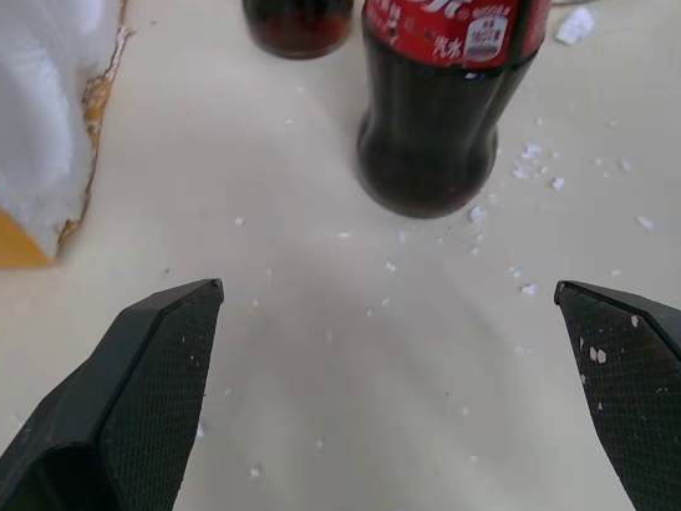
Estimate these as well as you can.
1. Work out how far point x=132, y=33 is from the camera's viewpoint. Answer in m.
0.260
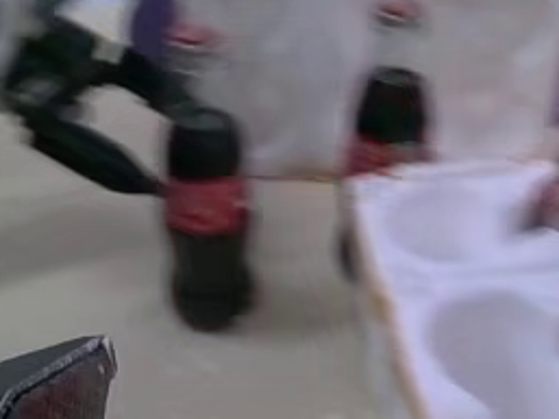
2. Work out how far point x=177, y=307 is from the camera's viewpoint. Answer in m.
0.506
